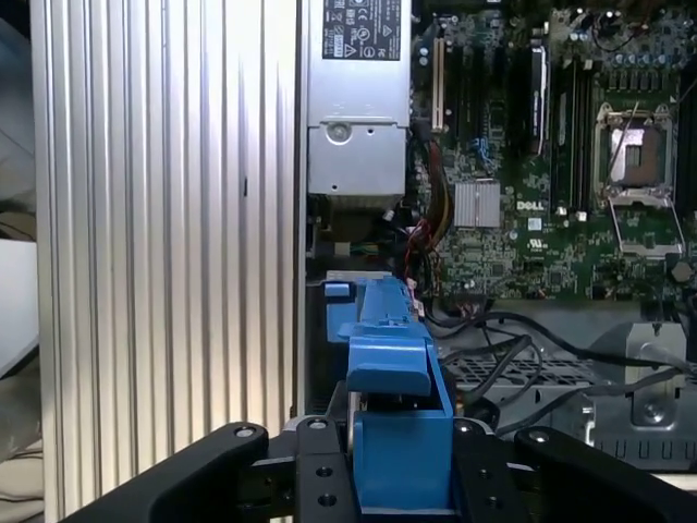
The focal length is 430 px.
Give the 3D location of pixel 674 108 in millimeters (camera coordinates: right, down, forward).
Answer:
(319, -155, 416)

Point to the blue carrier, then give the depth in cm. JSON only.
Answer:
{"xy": [398, 414], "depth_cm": 10.1}

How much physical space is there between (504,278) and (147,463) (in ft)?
1.360

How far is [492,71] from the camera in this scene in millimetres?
415

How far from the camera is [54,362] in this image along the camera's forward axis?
0.446m

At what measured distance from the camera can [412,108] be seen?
415 mm

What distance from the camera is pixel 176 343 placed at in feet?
1.466

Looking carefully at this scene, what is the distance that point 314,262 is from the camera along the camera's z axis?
305 mm

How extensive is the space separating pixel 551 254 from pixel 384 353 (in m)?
0.378

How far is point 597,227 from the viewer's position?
0.425 metres

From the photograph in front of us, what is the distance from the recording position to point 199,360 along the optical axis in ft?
1.469

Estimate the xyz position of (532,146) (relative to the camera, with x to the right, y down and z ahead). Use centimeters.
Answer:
(15.2, -10.0, 35.4)

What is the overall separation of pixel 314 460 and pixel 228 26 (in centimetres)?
46.2

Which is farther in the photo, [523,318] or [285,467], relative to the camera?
[523,318]

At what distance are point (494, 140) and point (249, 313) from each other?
30.3 centimetres

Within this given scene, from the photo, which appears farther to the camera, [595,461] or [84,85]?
[84,85]

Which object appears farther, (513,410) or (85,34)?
(85,34)

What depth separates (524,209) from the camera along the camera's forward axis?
1.388ft
